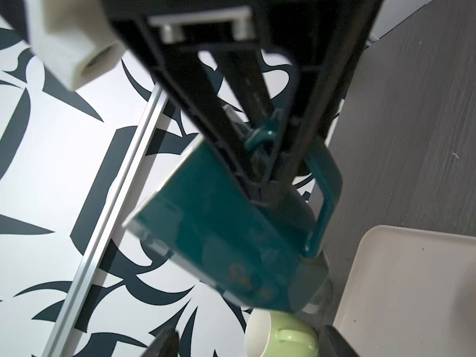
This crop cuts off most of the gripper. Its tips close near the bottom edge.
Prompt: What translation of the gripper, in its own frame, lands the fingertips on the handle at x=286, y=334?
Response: right: 5.9 cm, then down: 21.6 cm, then forward: 16.2 cm

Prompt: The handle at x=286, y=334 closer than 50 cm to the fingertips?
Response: yes

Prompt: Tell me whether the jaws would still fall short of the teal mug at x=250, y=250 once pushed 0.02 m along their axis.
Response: yes

